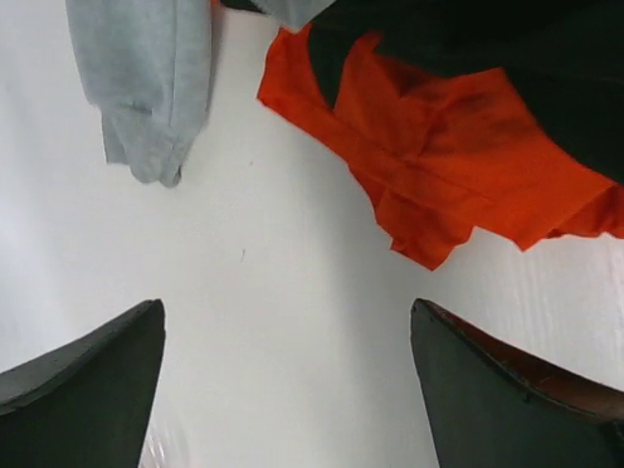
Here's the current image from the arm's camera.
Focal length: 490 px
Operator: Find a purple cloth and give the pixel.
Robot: not in view
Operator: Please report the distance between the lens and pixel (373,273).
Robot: 35.8 centimeters
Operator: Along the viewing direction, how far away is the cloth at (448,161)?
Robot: 28.6 centimeters
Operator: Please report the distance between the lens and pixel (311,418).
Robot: 41.0 centimeters
